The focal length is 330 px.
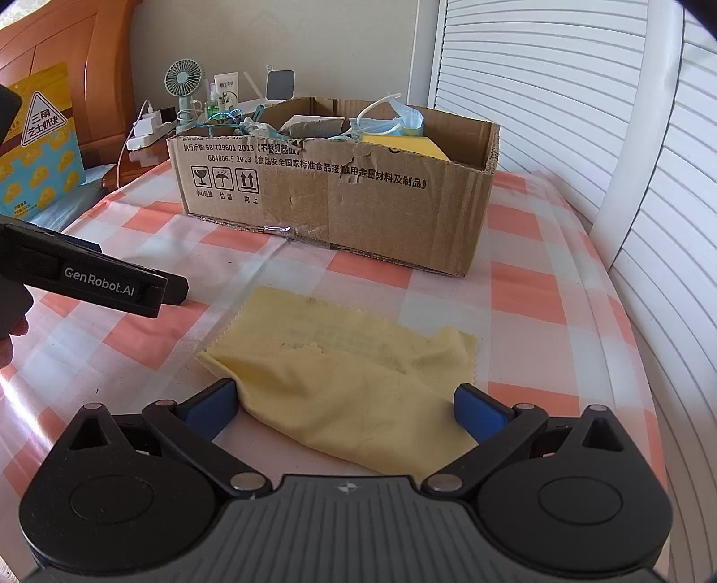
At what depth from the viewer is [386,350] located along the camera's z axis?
0.173 m

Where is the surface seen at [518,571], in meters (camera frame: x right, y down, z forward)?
(0.025, 0.039, 0.033)

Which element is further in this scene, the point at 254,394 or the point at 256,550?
the point at 254,394

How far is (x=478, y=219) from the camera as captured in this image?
180 mm

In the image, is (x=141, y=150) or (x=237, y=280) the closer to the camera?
(x=237, y=280)

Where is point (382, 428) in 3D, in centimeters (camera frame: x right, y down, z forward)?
(1.5, 5.1, 13.6)

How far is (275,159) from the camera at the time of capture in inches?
8.09

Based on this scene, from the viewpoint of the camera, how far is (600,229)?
0.953ft

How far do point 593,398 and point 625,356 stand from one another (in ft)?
0.191

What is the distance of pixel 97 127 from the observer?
0.594 m

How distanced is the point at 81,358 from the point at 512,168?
0.653 m

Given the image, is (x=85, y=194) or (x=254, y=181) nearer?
(x=254, y=181)

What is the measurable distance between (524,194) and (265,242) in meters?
0.303

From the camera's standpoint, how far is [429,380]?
15.9 centimetres

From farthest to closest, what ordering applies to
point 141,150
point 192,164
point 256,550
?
point 141,150 > point 192,164 > point 256,550

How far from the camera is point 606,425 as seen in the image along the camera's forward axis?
6.7 cm

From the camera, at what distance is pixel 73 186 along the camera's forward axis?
0.543 m

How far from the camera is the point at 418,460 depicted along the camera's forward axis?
0.116m

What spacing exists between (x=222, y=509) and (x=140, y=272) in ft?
0.449

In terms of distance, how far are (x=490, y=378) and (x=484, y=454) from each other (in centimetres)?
10.6

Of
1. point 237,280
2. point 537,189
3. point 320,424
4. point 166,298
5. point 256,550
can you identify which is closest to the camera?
point 256,550

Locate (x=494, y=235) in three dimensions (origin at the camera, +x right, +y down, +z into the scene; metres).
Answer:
(0.127, -0.063, 0.266)

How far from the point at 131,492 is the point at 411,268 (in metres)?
0.210
